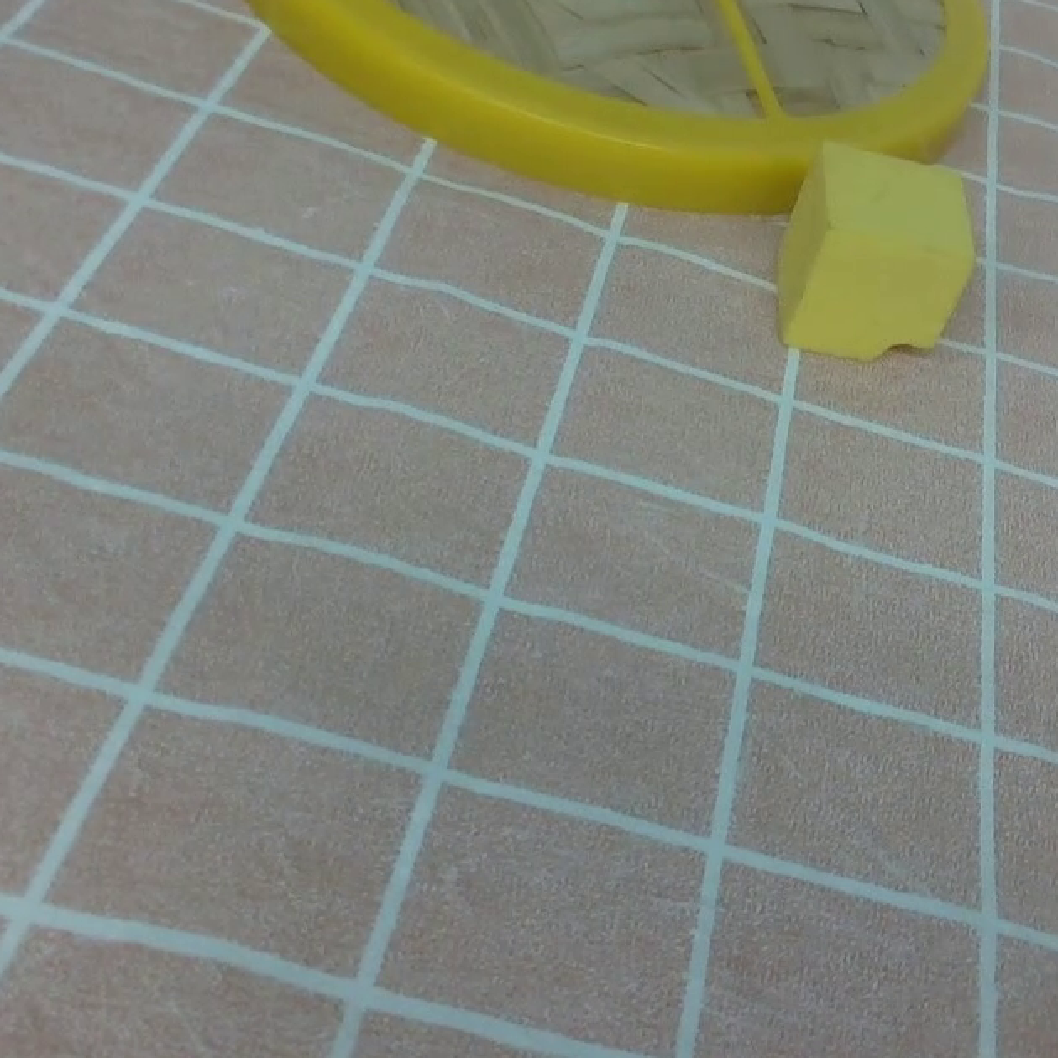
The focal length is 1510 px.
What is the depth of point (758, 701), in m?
0.286
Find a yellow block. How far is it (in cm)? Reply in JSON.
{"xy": [882, 239], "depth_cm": 33.6}
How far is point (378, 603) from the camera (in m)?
0.276
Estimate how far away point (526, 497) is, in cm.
30.4
